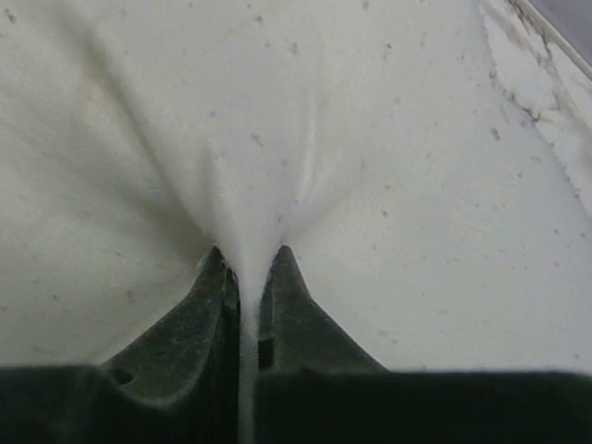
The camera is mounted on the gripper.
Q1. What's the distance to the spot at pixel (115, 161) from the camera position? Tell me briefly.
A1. Depth: 5.4 inches.

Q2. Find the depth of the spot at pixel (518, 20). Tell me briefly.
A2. 21.0 inches.

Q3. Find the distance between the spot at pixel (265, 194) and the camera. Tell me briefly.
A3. Roughly 5.5 inches.

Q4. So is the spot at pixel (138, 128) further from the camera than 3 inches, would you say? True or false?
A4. true

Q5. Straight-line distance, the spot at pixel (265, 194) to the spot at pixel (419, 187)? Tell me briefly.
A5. About 2.0 inches apart.

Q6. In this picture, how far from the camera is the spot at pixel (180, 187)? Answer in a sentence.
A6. The depth is 5.2 inches.

